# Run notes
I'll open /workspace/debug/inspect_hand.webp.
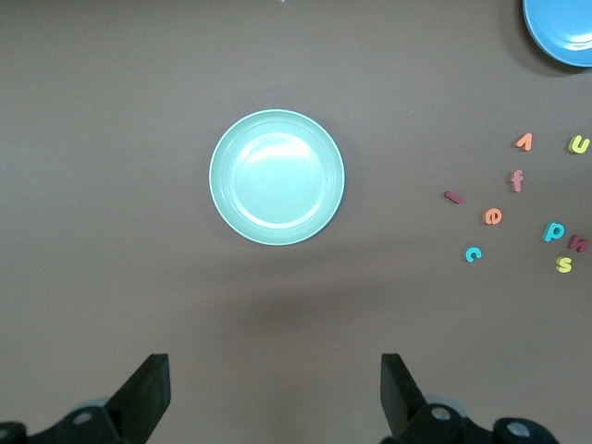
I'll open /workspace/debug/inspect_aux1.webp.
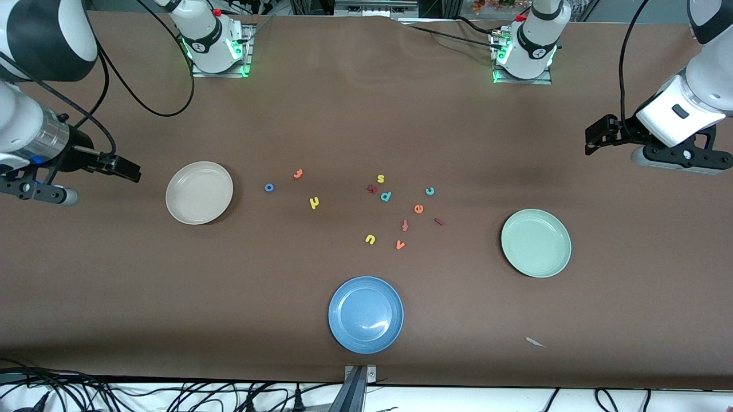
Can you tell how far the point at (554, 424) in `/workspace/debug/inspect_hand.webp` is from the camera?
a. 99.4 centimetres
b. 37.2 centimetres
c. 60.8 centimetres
c.
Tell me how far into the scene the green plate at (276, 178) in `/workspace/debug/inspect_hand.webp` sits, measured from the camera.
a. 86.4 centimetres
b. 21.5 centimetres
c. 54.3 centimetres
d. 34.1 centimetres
c.
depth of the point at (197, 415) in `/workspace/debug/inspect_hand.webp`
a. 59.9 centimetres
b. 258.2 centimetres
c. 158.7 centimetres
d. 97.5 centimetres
a.
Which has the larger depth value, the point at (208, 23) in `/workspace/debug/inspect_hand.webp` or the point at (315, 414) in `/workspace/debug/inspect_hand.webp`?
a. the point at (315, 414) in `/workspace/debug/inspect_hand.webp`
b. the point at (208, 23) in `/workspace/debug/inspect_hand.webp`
a.
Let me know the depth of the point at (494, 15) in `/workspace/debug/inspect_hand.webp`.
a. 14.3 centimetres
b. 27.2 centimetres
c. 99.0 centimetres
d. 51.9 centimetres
d.
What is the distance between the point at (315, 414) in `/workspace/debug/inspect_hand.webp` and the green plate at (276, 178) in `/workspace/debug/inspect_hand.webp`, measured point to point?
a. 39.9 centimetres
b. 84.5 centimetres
a.
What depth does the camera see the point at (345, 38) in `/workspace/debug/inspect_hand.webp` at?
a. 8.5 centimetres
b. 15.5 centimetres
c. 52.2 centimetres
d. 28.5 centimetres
c.
